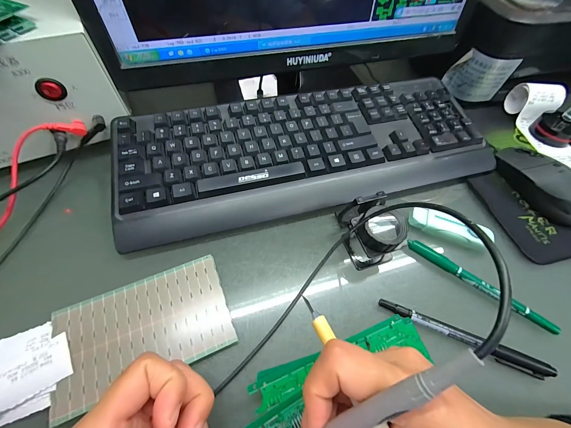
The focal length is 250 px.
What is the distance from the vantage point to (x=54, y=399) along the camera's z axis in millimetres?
178

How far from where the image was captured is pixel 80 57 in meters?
0.23

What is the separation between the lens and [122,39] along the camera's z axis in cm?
25.0

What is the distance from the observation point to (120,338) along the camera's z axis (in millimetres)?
199

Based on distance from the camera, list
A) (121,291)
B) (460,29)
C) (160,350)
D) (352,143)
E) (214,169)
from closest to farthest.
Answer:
(160,350) < (121,291) < (214,169) < (352,143) < (460,29)

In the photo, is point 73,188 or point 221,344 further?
point 73,188

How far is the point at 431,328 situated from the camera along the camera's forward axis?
0.709ft

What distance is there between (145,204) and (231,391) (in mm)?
180

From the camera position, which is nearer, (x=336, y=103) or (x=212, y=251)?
(x=212, y=251)

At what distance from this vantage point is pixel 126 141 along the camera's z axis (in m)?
0.27

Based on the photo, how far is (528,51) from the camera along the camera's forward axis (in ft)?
1.09

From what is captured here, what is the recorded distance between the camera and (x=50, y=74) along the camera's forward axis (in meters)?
0.24

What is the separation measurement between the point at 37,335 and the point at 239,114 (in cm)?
27.4

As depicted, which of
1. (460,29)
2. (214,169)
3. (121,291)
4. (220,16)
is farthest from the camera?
(220,16)

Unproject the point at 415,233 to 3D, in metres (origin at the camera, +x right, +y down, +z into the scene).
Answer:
(0.143, 0.021, 0.278)

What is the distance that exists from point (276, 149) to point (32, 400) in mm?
282

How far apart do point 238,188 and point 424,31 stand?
1.041 ft

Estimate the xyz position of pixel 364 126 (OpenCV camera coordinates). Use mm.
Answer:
(95, -106, 305)

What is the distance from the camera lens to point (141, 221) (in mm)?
239

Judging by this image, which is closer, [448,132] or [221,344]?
[221,344]

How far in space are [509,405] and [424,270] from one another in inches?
4.57

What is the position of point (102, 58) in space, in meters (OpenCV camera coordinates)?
(-0.187, -0.158, 0.257)

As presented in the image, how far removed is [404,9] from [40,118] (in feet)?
1.37
